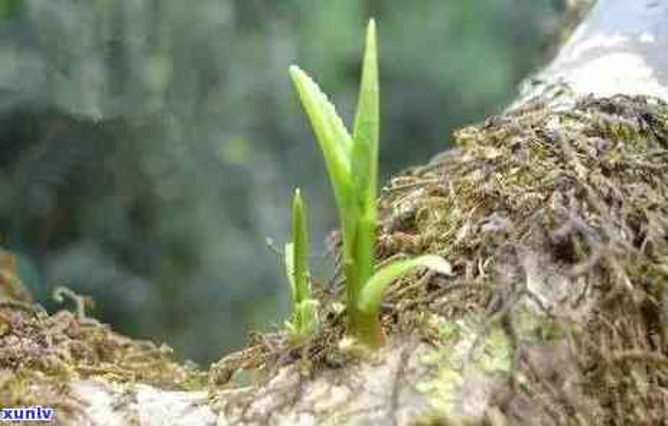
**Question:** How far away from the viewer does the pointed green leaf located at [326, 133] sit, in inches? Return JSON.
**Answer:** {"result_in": 10.4}

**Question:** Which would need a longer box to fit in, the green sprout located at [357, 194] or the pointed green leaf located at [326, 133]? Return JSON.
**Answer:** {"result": "green sprout"}

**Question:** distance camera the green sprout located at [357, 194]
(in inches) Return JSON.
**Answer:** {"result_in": 10.3}

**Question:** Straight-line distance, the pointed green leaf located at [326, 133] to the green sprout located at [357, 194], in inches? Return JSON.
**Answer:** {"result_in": 0.5}

